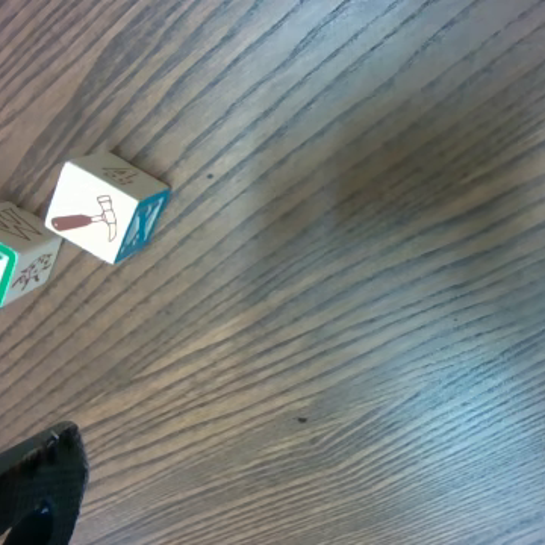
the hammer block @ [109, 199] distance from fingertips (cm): 13
